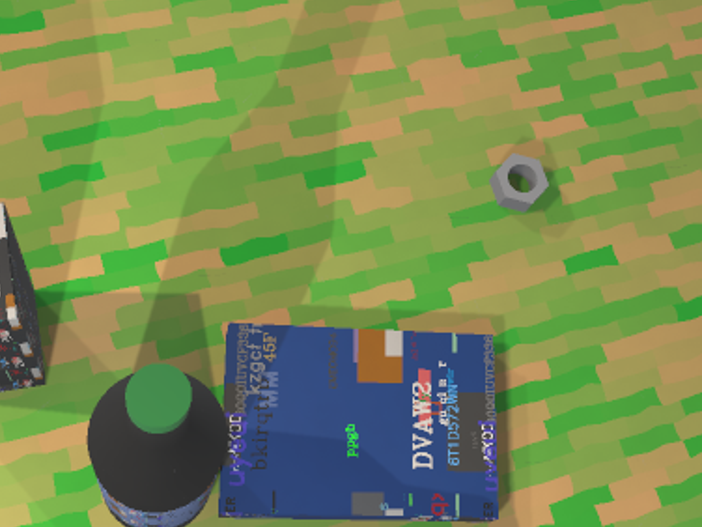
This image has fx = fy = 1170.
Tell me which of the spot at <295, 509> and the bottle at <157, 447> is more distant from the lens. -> The spot at <295, 509>.
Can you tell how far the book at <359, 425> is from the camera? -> 32.9 in.
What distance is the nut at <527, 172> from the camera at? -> 36.7 in.
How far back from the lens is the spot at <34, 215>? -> 34.2 in.
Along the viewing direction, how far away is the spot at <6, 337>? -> 27.3 in.
